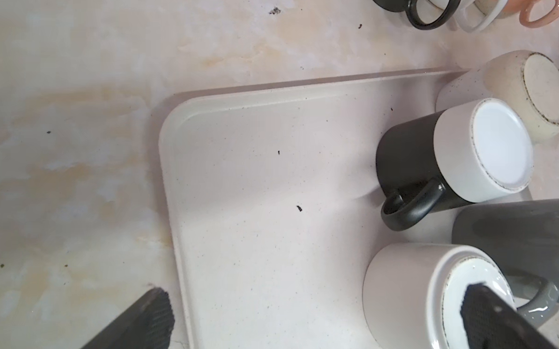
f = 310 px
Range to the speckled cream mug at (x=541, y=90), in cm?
25.1 cm
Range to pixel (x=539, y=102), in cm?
24.8 cm
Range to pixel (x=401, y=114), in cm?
31.7 cm
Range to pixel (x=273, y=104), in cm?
27.4 cm
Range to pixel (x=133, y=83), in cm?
24.6 cm
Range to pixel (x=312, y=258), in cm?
26.6 cm
